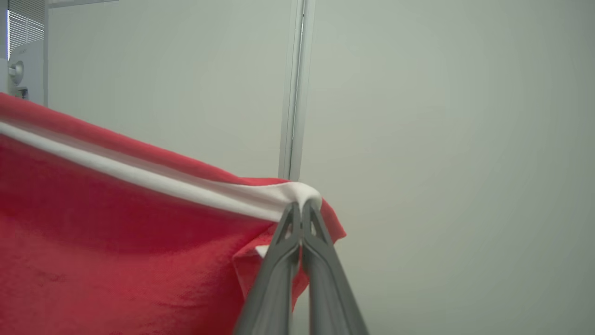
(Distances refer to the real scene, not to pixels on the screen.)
Question: Work out how far pixel (505, 83) is from pixel (424, 53). Tell me briefly.
Answer: Approximately 23.7 cm.

Question: Can you tell how far pixel (521, 154) is from the camera? Tell me briefly.
Answer: It's about 61.4 cm away.

Question: Range to pixel (236, 50)? Tell me briefly.
Answer: Its depth is about 72.4 cm.

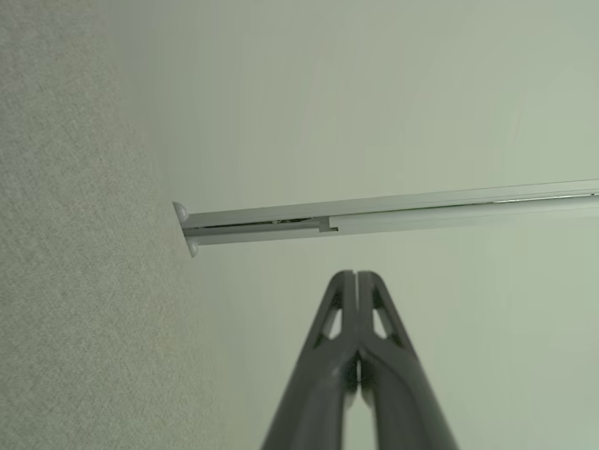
Question: Work out how far pixel (410, 221) is from pixel (148, 330). Tell me briefly.
Answer: Approximately 55.4 cm.

Question: Can you tell how far pixel (410, 221) is from the camera? Tell me briefly.
Answer: It's about 76.5 cm away.

Question: Range to pixel (531, 172)? Tell me briefly.
Answer: Its depth is about 69.9 cm.

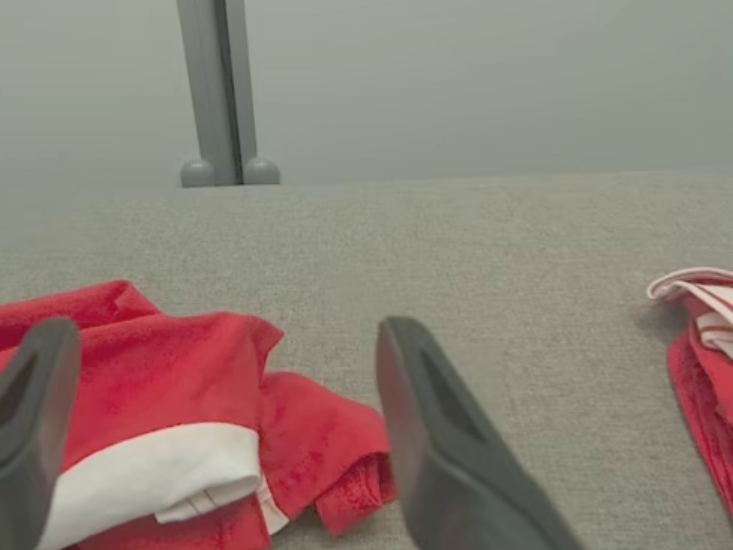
Question: Work out how far pixel (35, 71) is from pixel (263, 361). Tell me briefly.
Answer: Approximately 64.5 cm.

Question: Can you tell how far pixel (353, 35) is from the camera? Tell me briefly.
Answer: It's about 75.2 cm away.

Question: Range to pixel (657, 42)? Tell me briefly.
Answer: Its depth is about 77.2 cm.

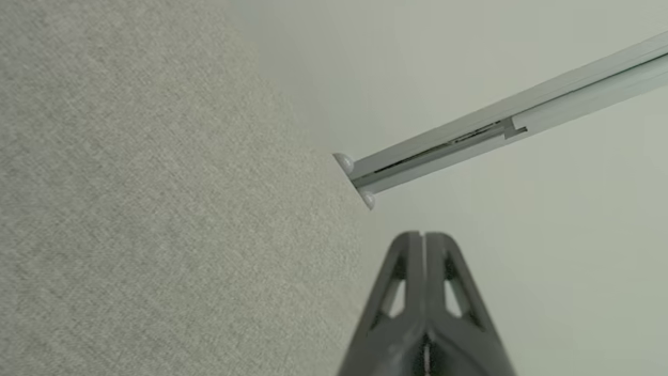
Question: Work out how far pixel (211, 341) is from pixel (534, 303). Tell me briefly.
Answer: Approximately 81.5 cm.

Question: Can you tell how far pixel (534, 303) is from the camera? Tell me briefly.
Answer: It's about 92.0 cm away.

Question: Range to pixel (156, 11)? Tell me briefly.
Answer: Its depth is about 31.5 cm.

